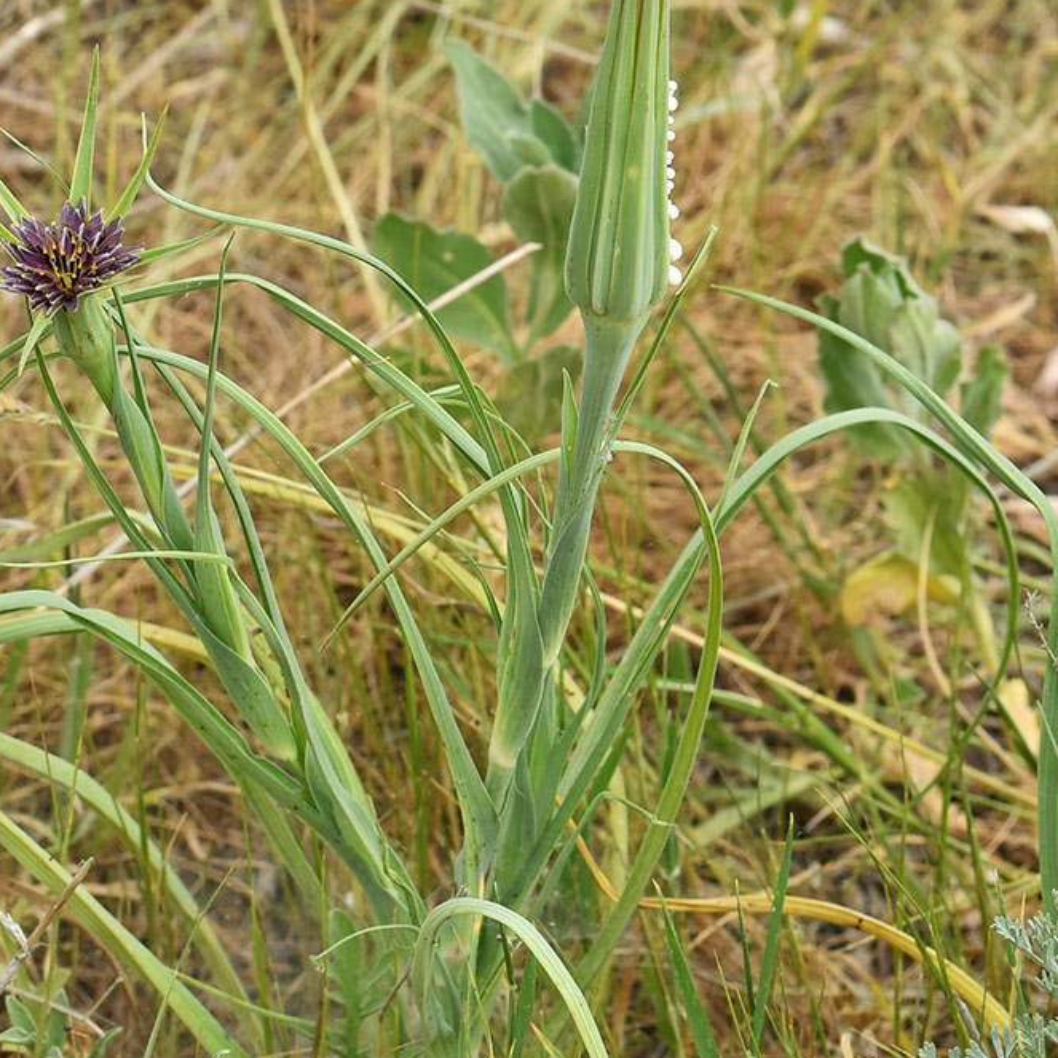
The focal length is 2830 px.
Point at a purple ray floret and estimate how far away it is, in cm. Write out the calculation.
Position in the image: (66, 257)
Edge pixels: (0, 280), (130, 246)
Apparent size = sqrt((130 - 0)^2 + (280 - 246)^2) = 134 px
Physical size ≈ 2.6 cm
Distance = focal length * physical size / apparent size = 2830 * 2.6 / 134 = 54.9 cm
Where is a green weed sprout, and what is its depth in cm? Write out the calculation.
Position in the image: (899, 444)
Edge pixels: (876, 248), (988, 650)
Apparent size = sqrt((988 - 876)^2 + (650 - 248)^2) = 417 px
Physical size ≈ 11.8 cm
Distance = focal length * physical size / apparent size = 2830 * 11.8 / 417 = 80.1 cm
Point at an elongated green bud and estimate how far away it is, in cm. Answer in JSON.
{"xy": [627, 136], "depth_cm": 51.0}
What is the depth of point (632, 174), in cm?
51.3
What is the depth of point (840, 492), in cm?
86.5
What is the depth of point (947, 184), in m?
0.950
